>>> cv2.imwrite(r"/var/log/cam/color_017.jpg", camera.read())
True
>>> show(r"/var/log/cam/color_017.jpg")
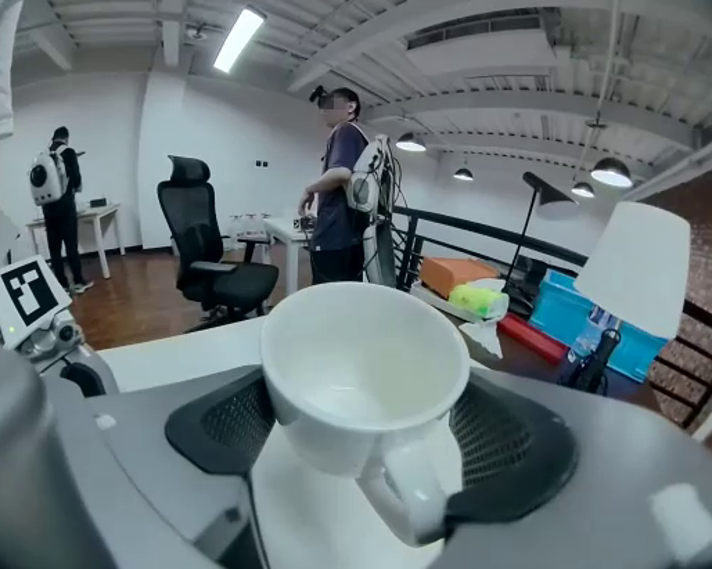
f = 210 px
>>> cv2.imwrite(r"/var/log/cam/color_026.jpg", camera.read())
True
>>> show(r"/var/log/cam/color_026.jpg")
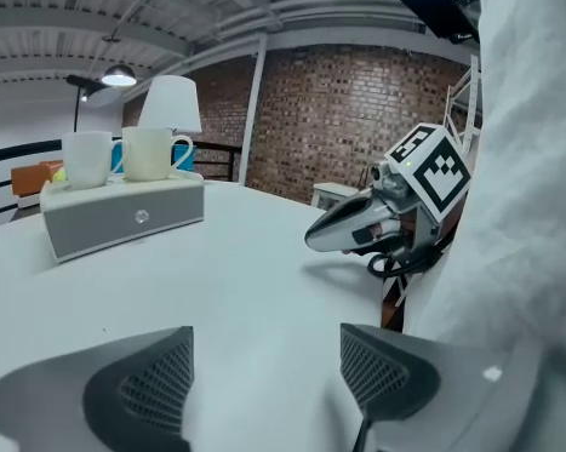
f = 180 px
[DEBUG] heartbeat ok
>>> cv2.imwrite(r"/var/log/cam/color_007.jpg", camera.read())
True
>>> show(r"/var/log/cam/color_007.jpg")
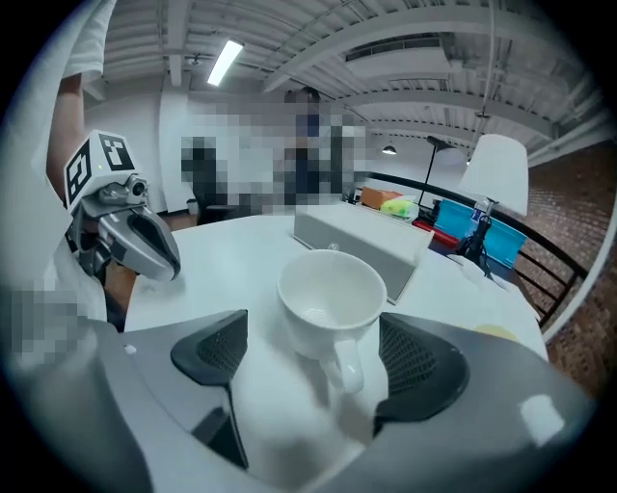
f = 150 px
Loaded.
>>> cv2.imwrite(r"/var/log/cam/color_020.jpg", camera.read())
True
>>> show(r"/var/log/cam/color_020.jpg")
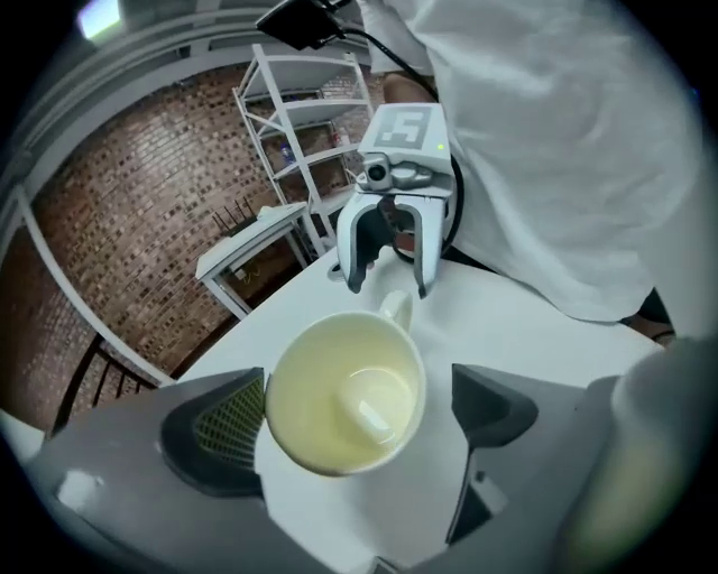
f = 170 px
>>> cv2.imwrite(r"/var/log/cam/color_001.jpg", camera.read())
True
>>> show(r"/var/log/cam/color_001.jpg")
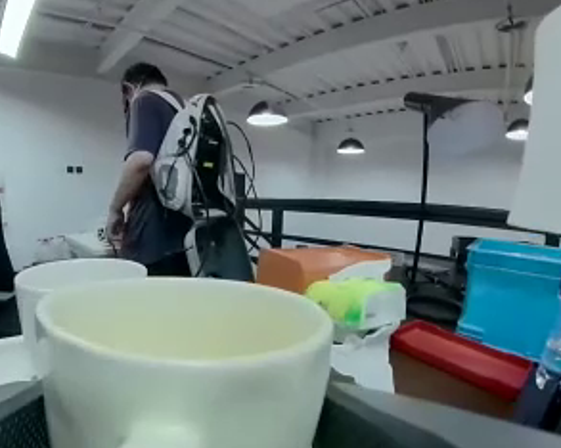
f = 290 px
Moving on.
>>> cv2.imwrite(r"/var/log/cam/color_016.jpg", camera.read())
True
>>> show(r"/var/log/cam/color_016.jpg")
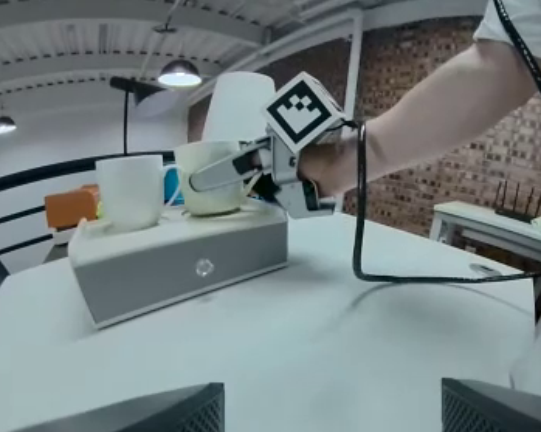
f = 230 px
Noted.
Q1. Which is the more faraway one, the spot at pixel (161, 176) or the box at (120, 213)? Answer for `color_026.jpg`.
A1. the spot at pixel (161, 176)

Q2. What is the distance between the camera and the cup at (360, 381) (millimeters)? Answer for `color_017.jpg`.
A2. 111 millimeters

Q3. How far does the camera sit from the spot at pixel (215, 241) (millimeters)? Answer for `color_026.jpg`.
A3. 260 millimeters

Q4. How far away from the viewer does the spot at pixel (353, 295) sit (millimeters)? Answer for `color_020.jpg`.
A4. 255 millimeters

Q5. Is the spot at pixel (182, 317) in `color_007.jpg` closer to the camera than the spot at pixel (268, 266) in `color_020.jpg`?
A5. yes

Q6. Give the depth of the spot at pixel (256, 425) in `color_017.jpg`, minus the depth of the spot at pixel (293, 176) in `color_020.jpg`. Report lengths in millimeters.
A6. -1618 millimeters

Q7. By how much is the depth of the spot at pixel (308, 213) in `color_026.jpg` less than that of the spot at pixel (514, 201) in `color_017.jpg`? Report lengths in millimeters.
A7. 3743 millimeters

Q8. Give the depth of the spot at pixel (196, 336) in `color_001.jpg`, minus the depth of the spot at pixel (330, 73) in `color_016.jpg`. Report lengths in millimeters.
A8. -2694 millimeters

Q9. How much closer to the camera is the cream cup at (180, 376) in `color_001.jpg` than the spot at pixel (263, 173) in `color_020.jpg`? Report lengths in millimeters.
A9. 1445 millimeters

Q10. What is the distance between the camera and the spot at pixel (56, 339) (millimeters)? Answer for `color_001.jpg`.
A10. 43 millimeters

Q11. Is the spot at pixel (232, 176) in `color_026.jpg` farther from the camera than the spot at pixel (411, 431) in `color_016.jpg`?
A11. yes

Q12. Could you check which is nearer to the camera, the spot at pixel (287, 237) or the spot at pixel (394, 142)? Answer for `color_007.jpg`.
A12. the spot at pixel (287, 237)

